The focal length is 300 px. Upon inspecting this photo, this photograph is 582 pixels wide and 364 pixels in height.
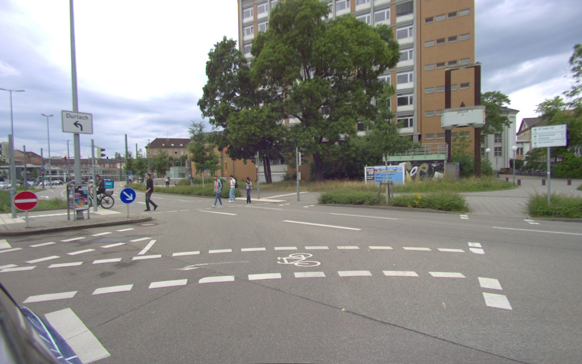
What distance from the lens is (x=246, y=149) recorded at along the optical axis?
3250 cm

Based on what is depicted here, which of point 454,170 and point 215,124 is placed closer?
point 454,170

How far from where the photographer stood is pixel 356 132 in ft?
94.7

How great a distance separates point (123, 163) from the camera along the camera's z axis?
186 feet

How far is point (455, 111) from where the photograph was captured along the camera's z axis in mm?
28132

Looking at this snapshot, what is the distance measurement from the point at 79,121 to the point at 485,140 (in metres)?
91.5

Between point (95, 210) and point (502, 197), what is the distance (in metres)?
22.7

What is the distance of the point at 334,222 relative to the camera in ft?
36.3

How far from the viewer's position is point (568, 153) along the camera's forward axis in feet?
131

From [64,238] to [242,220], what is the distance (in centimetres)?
567

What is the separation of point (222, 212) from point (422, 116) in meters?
44.0

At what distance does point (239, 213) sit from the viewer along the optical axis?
1463cm

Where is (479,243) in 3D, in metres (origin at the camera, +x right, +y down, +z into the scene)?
(4.64, 1.45, 7.26)

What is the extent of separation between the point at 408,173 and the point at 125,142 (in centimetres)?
5886

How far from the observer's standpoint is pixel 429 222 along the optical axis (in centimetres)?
1109

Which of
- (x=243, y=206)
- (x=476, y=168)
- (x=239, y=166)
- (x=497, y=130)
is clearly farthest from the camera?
(x=497, y=130)

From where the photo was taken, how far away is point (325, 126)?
1146 inches

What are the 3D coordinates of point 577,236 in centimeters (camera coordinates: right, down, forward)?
(771, 144, 801)

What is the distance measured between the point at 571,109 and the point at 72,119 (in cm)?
5376

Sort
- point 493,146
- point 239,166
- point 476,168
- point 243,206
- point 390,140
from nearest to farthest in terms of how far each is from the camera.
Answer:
point 390,140 < point 243,206 < point 476,168 < point 239,166 < point 493,146

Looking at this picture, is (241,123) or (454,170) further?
(241,123)

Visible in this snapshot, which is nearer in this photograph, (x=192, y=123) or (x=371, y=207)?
(x=371, y=207)

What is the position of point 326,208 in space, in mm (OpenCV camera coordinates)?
(2204, 1464, 16434)
